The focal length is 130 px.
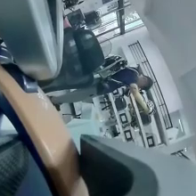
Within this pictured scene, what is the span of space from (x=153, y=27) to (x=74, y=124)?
307.4 centimetres

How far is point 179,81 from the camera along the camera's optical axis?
3124 mm

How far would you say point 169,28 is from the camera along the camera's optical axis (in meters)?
2.695

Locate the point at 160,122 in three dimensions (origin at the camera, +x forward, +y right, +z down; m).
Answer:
(2.839, 1.284, 0.516)

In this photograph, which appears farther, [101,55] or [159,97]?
[159,97]

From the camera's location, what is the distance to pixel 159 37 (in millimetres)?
3184

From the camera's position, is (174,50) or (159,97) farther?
(159,97)

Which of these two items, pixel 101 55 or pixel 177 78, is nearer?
pixel 101 55

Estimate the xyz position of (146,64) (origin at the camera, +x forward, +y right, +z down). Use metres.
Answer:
(7.391, 2.707, -1.728)

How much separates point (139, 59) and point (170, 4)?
5.130 metres

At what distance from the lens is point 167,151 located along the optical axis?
9.822 ft

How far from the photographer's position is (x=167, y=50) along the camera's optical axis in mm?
3135

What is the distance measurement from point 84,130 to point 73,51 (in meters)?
1.398

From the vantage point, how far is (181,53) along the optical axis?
2.740 meters

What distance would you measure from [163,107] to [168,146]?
535.6 cm

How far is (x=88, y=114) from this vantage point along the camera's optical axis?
7.280 ft

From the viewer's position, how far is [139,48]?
7281 mm
